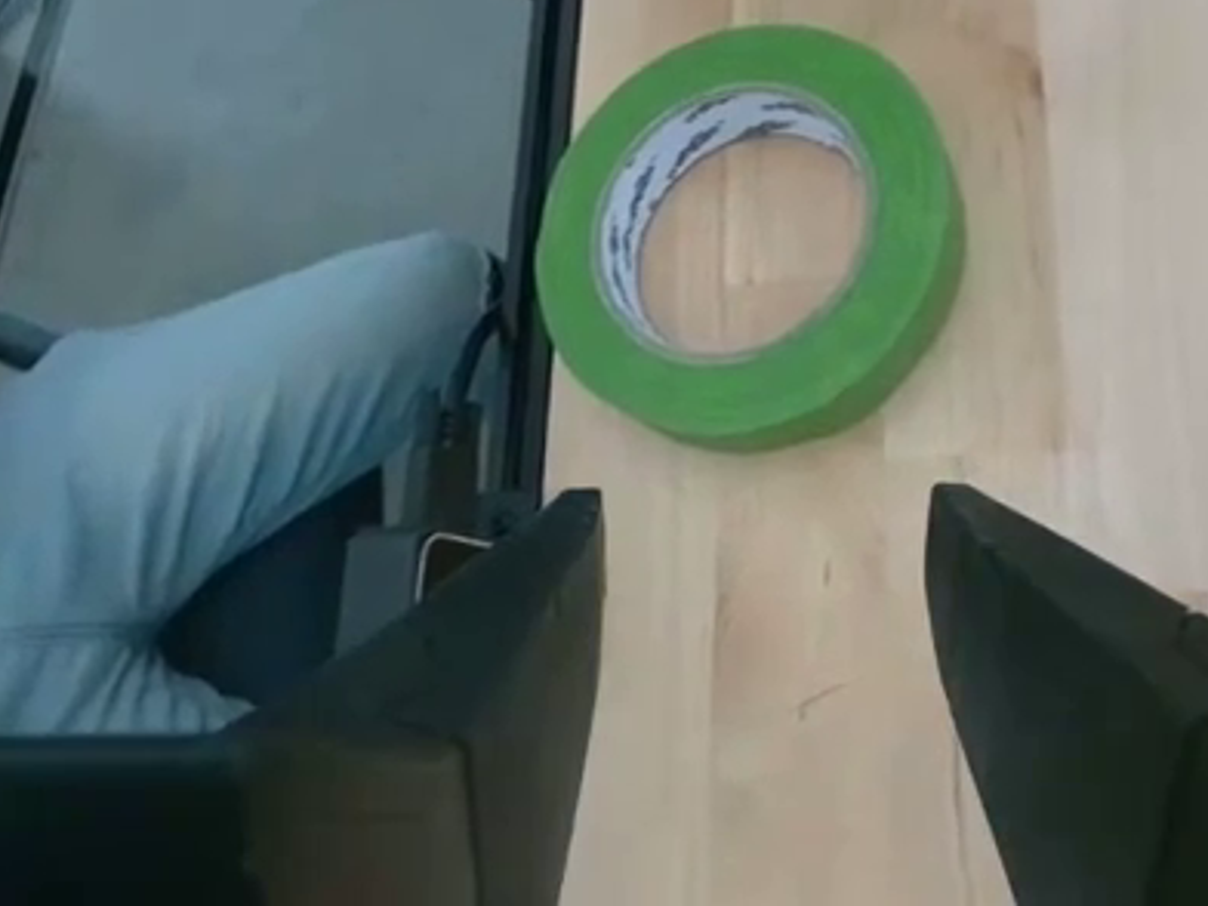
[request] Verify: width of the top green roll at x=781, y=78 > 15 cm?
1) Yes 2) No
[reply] 2
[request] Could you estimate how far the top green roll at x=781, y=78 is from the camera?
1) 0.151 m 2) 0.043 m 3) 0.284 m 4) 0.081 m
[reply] 3
